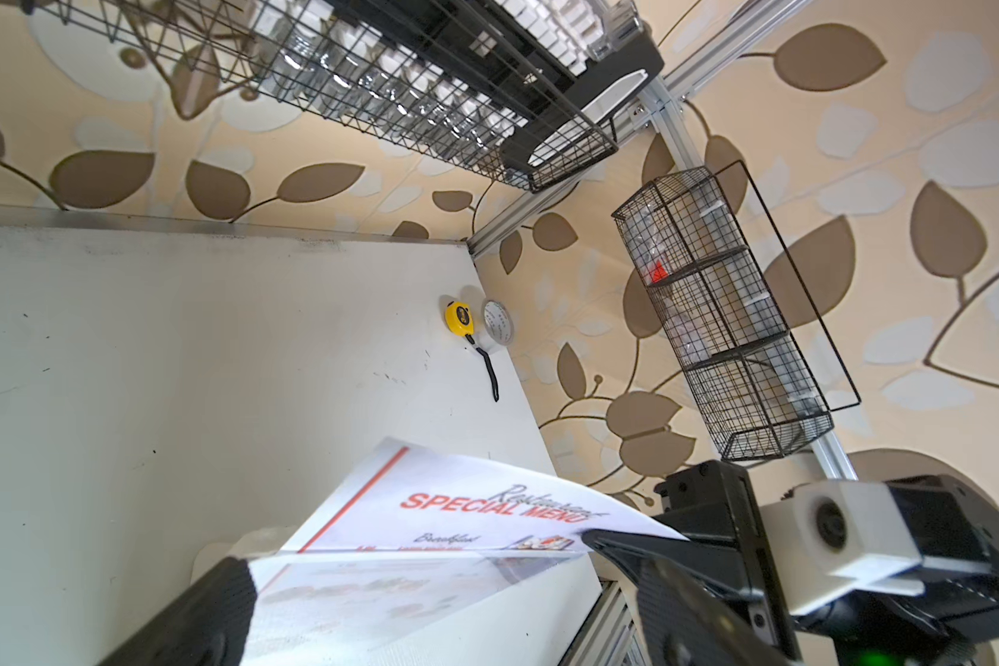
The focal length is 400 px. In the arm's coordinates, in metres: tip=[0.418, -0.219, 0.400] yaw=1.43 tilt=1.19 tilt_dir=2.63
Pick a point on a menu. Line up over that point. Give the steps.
Menu: pixel (495, 509)
Going straight down, the gripper lands at: (145, 616)
Error right in the image: about 0.061 m
Error up in the image: about 0.031 m
Image right, in the arm's axes = (cos(yaw), sin(yaw)) = (cos(1.43), sin(1.43)) = (0.140, 0.990)
Image up, in the arm's axes = (-sin(yaw), cos(yaw)) = (-0.990, 0.140)
Move = error right * image right + error up * image up = 0.061 * (0.140, 0.990) + 0.031 * (-0.990, 0.140) = (-0.022, 0.065) m
New position = tip + move = (0.418, -0.219) + (-0.022, 0.065) = (0.396, -0.154) m
Length of the move = sqrt((-0.022)^2 + 0.065^2) = 0.069 m
Lined up to begin with (within 0.02 m)? 0.069 >= 0.02, so no
